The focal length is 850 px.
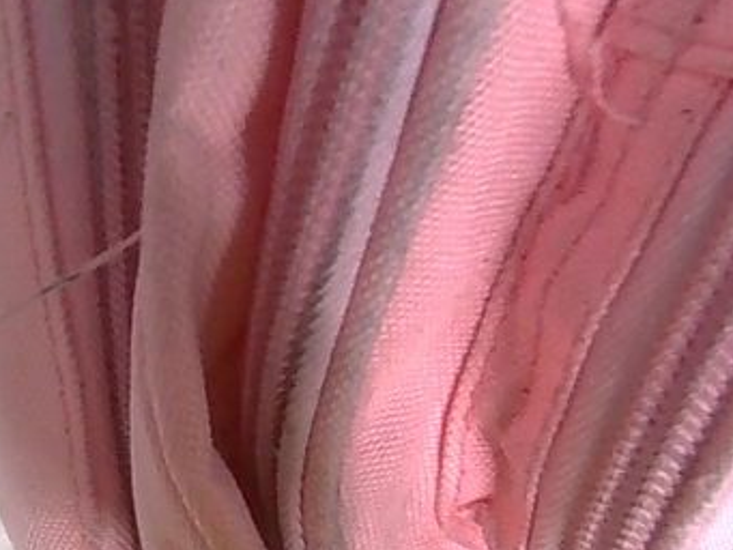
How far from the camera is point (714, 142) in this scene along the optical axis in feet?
0.30

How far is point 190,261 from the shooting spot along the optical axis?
0.09m

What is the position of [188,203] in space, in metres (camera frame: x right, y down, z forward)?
(-0.018, -0.007, 0.085)

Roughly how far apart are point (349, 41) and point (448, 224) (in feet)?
0.07

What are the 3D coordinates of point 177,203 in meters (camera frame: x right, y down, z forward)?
(-0.019, -0.007, 0.085)

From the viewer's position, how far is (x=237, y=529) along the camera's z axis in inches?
3.54

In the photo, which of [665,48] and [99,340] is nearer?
[665,48]

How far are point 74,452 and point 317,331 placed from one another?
0.05 m

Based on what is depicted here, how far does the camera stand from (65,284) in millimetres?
112

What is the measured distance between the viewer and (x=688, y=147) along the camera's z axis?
0.10 metres

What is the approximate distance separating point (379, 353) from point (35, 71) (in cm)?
5.5

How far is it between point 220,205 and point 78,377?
45 millimetres

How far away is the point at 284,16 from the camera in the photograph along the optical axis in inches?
3.16

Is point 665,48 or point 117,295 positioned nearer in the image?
point 665,48

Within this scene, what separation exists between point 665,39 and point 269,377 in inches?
2.15

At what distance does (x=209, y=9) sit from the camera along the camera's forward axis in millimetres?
79

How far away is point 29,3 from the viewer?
0.325ft

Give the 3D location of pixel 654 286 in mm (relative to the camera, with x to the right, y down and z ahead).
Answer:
(32, 1, 98)

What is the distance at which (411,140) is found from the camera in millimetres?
84

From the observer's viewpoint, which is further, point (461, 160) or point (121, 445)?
point (121, 445)
